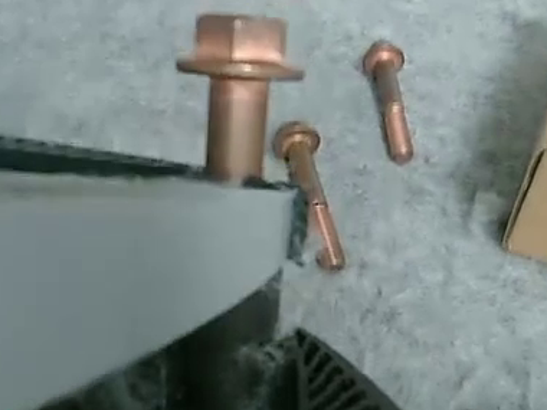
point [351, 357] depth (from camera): 8.3 inches
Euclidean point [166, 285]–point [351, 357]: 5.9 inches
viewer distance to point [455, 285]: 9.2 inches
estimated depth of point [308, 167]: 10.4 inches
